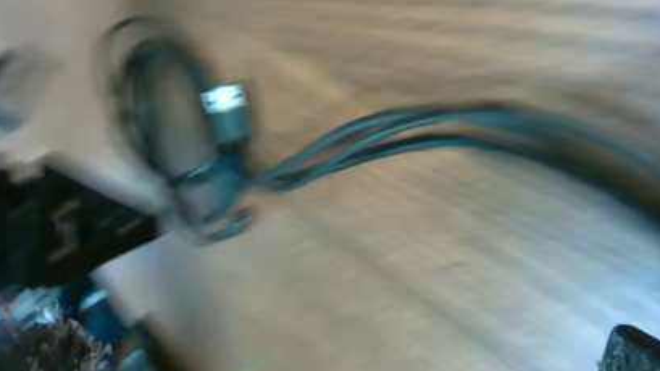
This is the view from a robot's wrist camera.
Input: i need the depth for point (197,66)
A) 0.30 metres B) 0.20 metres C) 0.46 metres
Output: A) 0.30 metres
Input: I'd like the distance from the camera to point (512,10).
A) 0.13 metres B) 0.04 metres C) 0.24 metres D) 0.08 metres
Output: A) 0.13 metres
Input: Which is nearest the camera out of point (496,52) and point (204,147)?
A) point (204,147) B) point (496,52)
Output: B) point (496,52)
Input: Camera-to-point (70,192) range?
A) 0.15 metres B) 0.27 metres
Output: B) 0.27 metres
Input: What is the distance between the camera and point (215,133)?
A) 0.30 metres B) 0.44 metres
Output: A) 0.30 metres
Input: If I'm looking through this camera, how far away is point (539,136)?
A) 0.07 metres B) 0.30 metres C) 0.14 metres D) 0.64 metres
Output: C) 0.14 metres
